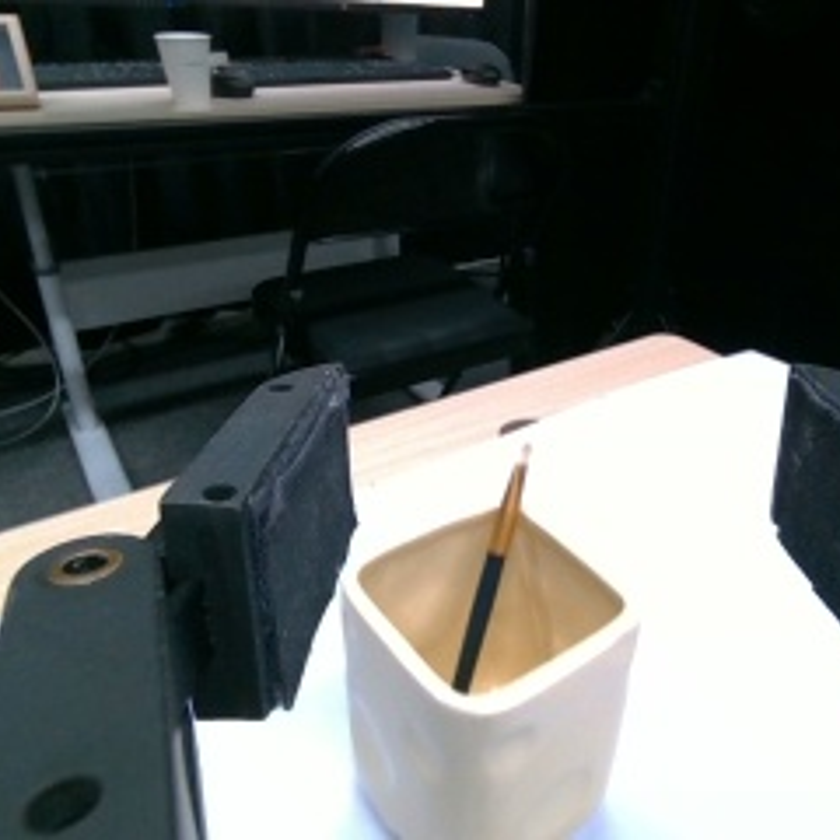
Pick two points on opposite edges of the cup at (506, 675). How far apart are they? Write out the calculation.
Real size ≈ 9.6 cm
Edges: (348, 675), (628, 675)
Size in the image = 628 - 348 = 280 px
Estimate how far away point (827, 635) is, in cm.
40.2
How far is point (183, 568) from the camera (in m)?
0.074
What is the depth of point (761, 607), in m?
0.416
